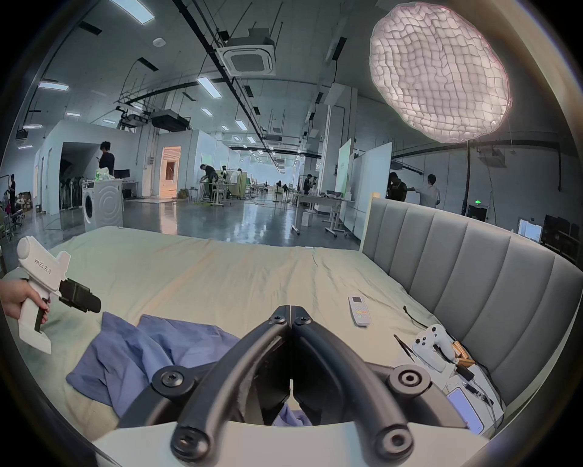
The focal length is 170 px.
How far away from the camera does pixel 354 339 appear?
0.369 meters

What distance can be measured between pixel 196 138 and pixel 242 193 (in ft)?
10.168

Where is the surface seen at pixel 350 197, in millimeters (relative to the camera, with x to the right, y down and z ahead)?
(1275, -786, 3529)

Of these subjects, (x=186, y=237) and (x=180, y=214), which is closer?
(x=186, y=237)

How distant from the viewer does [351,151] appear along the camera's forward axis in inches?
138.33

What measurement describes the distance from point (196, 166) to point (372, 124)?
754.3cm

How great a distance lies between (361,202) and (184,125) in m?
7.234

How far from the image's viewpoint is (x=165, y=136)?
534.4 cm

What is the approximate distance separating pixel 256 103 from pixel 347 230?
644.7 centimetres

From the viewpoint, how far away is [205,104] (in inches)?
208.16

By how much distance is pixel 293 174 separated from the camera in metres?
6.875

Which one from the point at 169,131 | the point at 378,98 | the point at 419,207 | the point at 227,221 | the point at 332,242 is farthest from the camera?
the point at 169,131

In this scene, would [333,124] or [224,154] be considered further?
[224,154]

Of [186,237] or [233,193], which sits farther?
[233,193]

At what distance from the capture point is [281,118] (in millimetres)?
6646

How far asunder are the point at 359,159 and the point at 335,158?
226.4 cm

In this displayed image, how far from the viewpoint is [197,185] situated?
241.87 inches

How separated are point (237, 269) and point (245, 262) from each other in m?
0.079

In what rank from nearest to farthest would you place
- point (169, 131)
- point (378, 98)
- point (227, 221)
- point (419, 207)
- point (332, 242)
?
point (419, 207) < point (332, 242) < point (227, 221) < point (378, 98) < point (169, 131)

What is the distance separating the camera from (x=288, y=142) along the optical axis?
6.984m

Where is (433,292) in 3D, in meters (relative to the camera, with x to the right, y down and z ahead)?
(0.496, 0.206, 0.445)

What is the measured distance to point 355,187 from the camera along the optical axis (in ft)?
11.927

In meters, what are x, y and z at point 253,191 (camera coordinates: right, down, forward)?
(-1.557, -1.689, 6.713)
